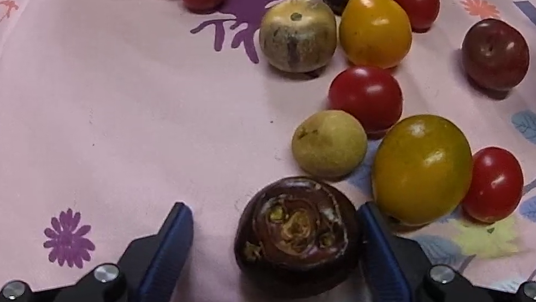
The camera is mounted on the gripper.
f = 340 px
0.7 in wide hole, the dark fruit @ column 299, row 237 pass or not No
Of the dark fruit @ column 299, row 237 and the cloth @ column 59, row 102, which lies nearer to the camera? The dark fruit
